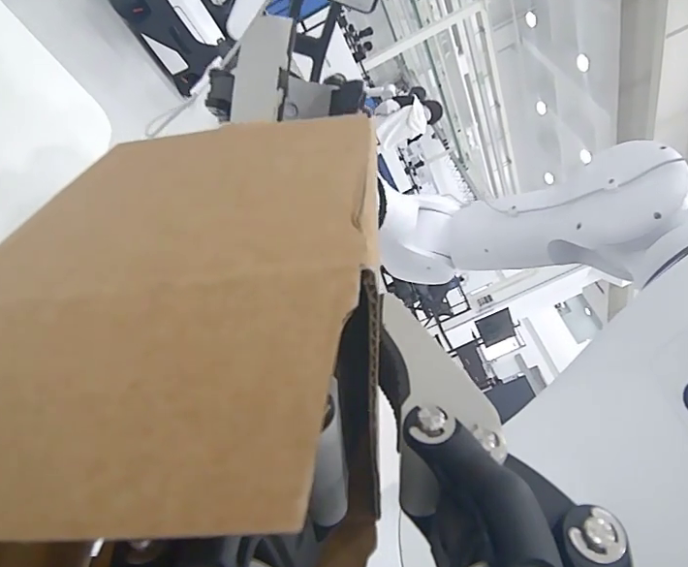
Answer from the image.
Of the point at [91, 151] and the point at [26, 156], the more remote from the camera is the point at [91, 151].
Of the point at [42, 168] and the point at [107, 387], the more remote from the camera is the point at [42, 168].
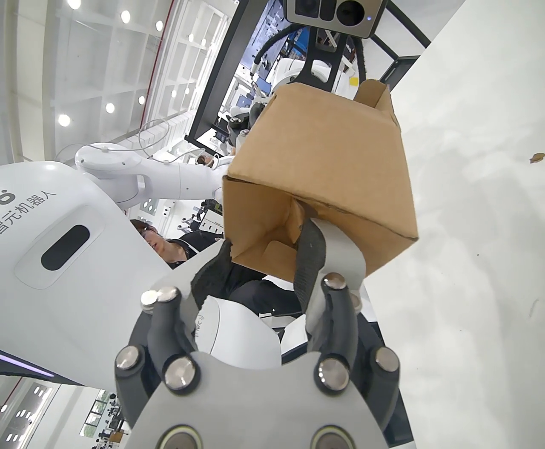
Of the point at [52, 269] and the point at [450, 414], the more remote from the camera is the point at [52, 269].
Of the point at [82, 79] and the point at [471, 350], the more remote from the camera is the point at [82, 79].
